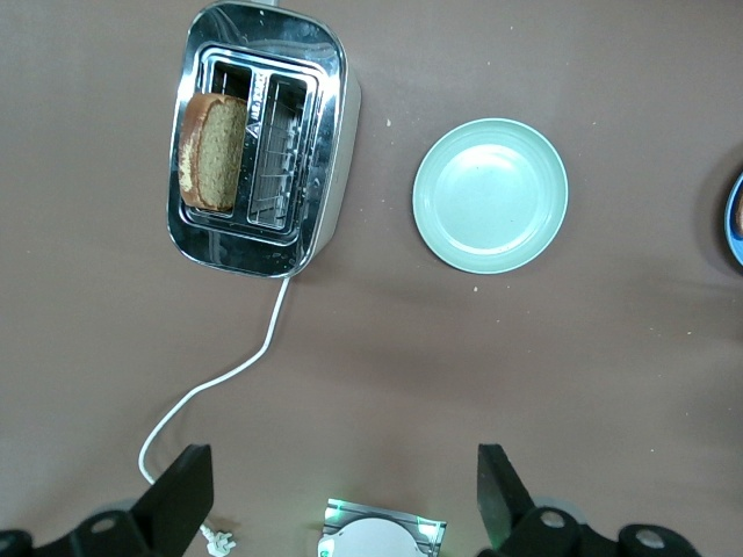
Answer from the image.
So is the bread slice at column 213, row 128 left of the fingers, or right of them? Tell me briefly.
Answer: Left, I think.
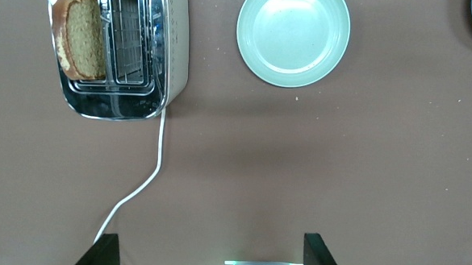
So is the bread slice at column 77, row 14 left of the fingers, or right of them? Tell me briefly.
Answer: Left, I think.
